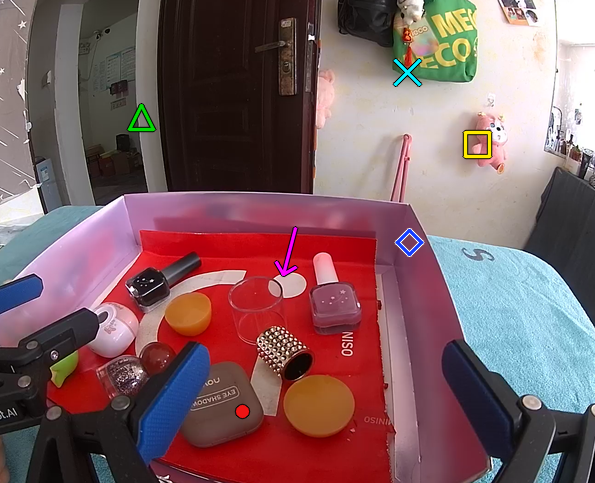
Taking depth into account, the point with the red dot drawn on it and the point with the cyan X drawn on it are 105.3 centimetres apart.
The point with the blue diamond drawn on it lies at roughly 21.7 centimetres from the camera.
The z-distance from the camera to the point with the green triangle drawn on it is 123.7 centimetres.
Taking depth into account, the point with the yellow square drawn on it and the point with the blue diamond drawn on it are 100.3 centimetres apart.
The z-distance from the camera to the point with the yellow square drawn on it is 90.7 centimetres.
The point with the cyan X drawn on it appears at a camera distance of 80.9 centimetres.
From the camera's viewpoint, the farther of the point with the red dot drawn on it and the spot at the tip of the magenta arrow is the spot at the tip of the magenta arrow.
